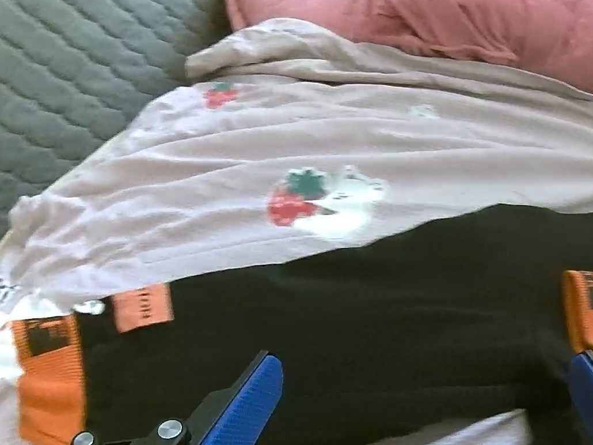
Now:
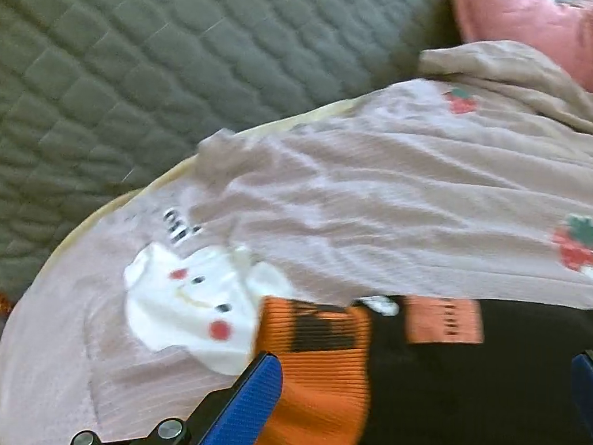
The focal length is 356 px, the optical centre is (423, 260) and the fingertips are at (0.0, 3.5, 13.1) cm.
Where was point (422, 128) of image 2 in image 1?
[166, 136]
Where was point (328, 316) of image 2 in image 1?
[47, 325]
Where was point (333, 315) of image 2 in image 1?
[50, 323]
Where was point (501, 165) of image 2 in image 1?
[233, 146]
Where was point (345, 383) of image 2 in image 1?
[67, 372]
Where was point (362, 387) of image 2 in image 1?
[79, 374]
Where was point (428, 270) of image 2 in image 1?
[152, 266]
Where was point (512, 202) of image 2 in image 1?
[230, 178]
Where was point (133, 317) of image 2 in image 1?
out of view
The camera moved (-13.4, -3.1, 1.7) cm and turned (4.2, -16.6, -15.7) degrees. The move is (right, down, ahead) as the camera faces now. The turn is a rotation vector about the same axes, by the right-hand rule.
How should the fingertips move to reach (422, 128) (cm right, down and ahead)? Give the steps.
Match in image 1: (166, 136)
Lens distortion: too large to triangulate
Estimated depth ≈ 34.1 cm
Right of the camera ≈ -0.1 cm
Down from the camera ≈ -13.2 cm
From the fingertips = (right, down, depth) - fingertips = (-0.1, -13.2, 34.1) - (0.0, 3.5, 13.1) = (-0.1, -16.7, 21.0) cm
Between the fingers? no
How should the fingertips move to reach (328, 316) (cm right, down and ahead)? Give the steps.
Match in image 1: (47, 325)
Lens distortion: too large to triangulate
Estimated depth ≈ 14.8 cm
Right of the camera ≈ -4.1 cm
Down from the camera ≈ 2.4 cm
From the fingertips = (right, down, depth) - fingertips = (-4.1, 2.4, 14.8) - (0.0, 3.5, 13.1) = (-4.1, -1.1, 1.7) cm
Between the fingers? no
